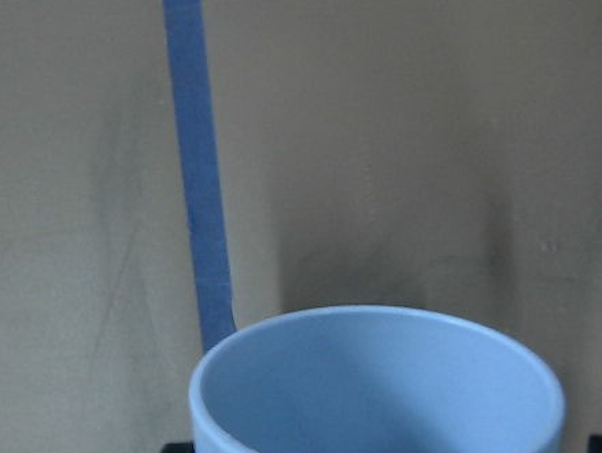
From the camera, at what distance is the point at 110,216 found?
7.05 inches

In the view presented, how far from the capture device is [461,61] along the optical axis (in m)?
0.166

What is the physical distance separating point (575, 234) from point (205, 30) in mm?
114

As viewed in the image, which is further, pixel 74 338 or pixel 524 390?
pixel 74 338

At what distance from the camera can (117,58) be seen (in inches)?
6.77

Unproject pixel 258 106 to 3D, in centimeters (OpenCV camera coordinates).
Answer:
(-1.1, -3.2, 17.2)

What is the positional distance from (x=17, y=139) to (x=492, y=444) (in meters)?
0.150

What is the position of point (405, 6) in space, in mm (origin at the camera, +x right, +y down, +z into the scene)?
(27, -58, 165)

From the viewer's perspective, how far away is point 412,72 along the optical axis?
16.8 cm

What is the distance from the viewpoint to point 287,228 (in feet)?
0.579

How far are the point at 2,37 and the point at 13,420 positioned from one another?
0.108 m

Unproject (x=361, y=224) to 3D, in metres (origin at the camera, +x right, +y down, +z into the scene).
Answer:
(0.017, -0.001, 0.175)

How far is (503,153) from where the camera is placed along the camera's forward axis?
6.67 inches

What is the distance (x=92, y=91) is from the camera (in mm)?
174

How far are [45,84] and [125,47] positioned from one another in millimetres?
24

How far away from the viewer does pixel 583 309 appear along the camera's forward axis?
17.5 centimetres

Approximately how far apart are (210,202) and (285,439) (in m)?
0.066

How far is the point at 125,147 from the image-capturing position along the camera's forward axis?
0.576ft

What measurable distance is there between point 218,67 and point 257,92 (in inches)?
0.47
